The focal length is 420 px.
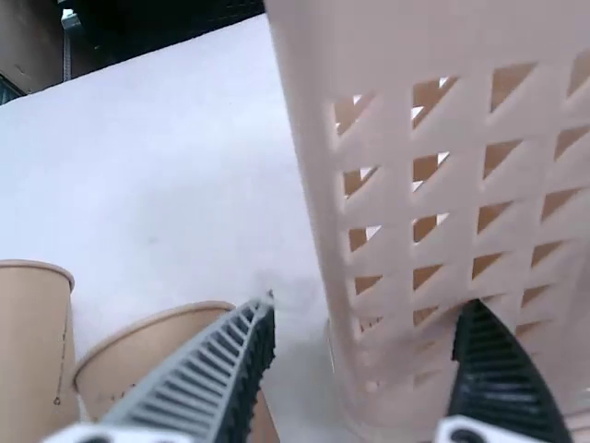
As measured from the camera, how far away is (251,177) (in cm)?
25.5

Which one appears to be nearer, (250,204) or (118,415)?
(118,415)

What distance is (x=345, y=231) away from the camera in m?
0.105

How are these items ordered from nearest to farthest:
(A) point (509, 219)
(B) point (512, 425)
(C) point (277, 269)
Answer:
1. (B) point (512, 425)
2. (A) point (509, 219)
3. (C) point (277, 269)

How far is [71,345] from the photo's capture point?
194 millimetres

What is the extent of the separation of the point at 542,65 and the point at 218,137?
208 millimetres

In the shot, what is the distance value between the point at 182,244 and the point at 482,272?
6.75 inches

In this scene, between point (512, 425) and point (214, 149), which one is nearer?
point (512, 425)

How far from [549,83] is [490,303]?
2.72 inches

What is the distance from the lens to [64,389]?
18.0cm

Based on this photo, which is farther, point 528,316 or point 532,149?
point 528,316

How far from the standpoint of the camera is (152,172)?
26.6 cm

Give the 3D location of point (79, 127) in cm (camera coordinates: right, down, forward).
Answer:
(-13.9, -6.1, 28.4)

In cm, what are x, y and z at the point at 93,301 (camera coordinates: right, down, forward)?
(-11.0, 4.7, 24.1)

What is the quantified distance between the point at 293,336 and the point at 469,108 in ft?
0.520

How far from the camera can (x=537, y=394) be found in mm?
88

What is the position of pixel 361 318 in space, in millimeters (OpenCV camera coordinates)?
(23, 31, 128)

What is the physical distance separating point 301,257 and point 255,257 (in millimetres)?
26

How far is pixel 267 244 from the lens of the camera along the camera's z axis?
9.40 inches

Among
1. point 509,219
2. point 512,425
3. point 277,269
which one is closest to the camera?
point 512,425

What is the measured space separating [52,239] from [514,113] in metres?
0.258

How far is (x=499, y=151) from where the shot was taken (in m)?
0.095

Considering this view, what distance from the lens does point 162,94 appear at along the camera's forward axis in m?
0.285
